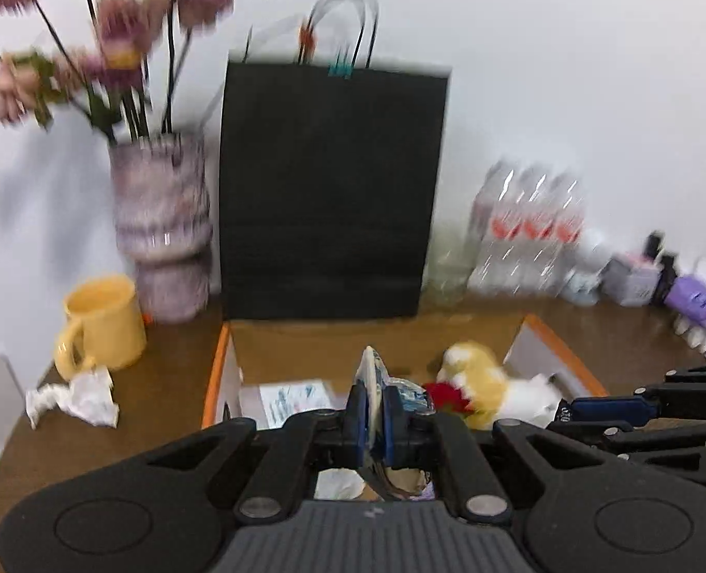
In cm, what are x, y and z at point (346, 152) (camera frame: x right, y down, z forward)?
(-0.8, -15.1, 42.0)

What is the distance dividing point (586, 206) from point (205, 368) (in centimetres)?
67.5

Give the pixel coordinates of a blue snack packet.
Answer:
[372, 372]

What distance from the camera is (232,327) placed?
0.36m

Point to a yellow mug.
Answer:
(103,320)

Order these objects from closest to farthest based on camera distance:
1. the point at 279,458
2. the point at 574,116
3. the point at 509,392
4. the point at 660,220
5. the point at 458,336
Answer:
the point at 279,458, the point at 509,392, the point at 458,336, the point at 574,116, the point at 660,220

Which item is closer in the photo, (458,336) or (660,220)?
(458,336)

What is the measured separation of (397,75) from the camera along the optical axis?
1.268 feet

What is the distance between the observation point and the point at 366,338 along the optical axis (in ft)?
1.28

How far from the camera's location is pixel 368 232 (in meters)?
0.46

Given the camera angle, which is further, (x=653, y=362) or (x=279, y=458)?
(x=653, y=362)

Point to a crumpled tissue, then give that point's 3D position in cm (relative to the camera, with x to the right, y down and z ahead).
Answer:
(77, 398), at (-28.8, 11.2, 31.3)

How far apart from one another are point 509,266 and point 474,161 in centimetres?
17.9

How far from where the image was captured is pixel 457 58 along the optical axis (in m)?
0.48

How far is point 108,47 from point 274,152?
0.22 metres

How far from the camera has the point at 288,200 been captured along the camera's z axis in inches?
17.04

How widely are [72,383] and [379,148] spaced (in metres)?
0.43

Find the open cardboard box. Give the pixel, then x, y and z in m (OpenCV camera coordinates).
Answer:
[217,367], at (-0.112, 0.066, 0.300)

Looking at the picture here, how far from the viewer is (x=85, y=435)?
0.29 m

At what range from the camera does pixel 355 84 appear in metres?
0.39

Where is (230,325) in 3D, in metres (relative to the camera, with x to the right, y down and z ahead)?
(-0.119, 0.037, 0.362)
